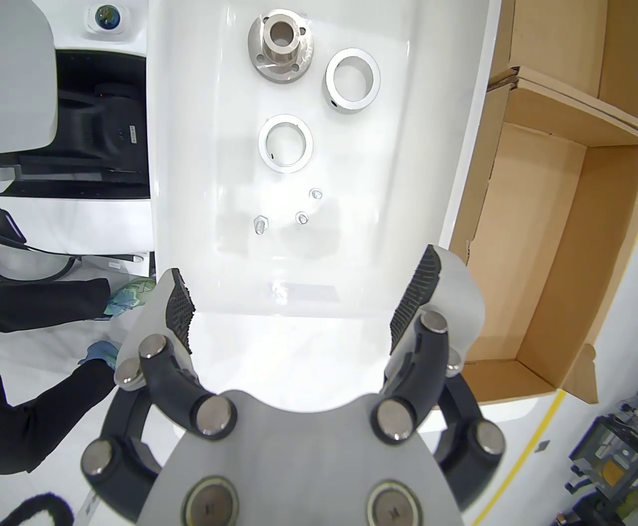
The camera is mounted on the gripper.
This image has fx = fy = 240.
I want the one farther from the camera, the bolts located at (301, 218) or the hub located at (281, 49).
the bolts
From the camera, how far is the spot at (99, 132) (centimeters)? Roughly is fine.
53 cm
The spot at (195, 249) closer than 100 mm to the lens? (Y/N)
N
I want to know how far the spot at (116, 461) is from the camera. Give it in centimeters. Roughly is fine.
6 cm
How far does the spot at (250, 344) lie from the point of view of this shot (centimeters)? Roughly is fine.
29 cm
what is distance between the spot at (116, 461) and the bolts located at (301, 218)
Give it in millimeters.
213 mm
